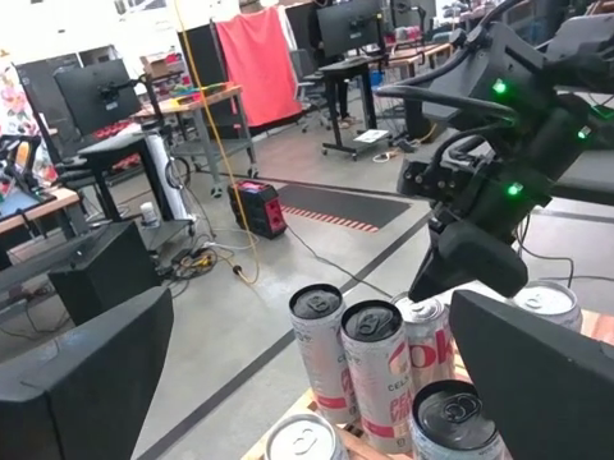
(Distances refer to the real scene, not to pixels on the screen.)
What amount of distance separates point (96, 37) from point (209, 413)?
4.78 meters

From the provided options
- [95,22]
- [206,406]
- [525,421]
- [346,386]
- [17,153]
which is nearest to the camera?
[525,421]

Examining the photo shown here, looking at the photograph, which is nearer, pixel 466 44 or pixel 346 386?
pixel 466 44

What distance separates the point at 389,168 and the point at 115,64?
251.3 cm

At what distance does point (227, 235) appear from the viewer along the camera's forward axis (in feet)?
11.30

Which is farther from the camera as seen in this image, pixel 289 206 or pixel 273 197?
pixel 289 206

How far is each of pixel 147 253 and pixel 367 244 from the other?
1.48 meters

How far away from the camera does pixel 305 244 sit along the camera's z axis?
9.940ft

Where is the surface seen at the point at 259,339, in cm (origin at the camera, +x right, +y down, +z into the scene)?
(-26.1, 58.7, 220.4)

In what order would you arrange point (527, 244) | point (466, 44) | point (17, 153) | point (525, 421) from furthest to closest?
point (17, 153) > point (527, 244) > point (466, 44) > point (525, 421)

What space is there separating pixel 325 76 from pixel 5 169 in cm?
294.0

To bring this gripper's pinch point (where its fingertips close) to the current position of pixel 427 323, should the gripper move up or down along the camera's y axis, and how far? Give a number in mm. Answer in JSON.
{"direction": "down", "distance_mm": 69}

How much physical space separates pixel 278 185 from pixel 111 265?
221.4 cm

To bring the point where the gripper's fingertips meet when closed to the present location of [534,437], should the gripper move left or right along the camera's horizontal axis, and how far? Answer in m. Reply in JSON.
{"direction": "right", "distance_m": 0.041}

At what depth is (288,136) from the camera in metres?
5.74

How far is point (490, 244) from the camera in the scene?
0.31 m

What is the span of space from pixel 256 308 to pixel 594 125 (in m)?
2.26

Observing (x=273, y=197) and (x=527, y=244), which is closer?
(x=527, y=244)

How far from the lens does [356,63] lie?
405.1 cm

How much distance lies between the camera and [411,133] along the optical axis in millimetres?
4428

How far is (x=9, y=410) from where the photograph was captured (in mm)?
48

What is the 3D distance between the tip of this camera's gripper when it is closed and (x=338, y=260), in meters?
2.65

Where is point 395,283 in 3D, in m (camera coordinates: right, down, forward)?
(0.497, 0.301, 2.387)

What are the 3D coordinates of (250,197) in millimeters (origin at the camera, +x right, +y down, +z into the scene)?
(-442, -250, 3168)

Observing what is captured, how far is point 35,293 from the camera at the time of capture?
2.51 metres

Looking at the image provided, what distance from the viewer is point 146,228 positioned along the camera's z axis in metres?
3.47

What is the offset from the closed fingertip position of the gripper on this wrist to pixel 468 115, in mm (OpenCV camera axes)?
(118, -105, 207)
